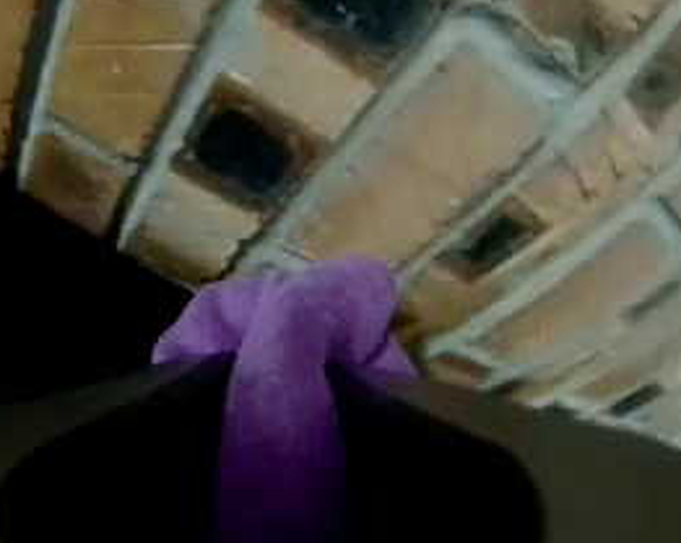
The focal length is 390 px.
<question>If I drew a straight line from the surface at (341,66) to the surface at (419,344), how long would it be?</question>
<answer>Approx. 16.6 cm</answer>
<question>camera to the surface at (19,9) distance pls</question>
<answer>Approx. 9.0 cm</answer>
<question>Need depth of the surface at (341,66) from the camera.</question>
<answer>Approx. 11.5 cm</answer>
